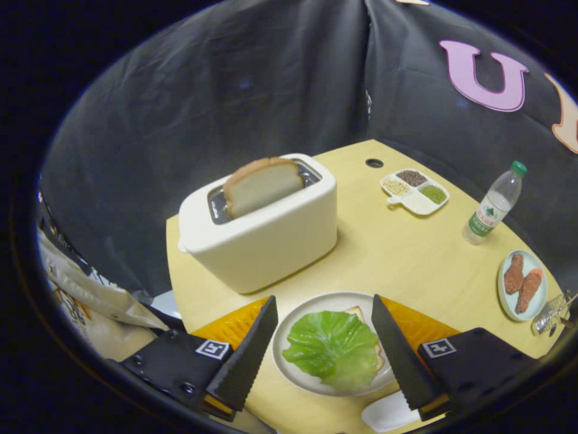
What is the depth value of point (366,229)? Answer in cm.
37.2 cm
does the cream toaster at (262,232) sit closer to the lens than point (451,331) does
no
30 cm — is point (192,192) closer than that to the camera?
no
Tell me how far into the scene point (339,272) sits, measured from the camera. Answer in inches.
12.5 in
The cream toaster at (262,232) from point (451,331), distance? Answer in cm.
20.0 cm
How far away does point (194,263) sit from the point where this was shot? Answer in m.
0.379 m
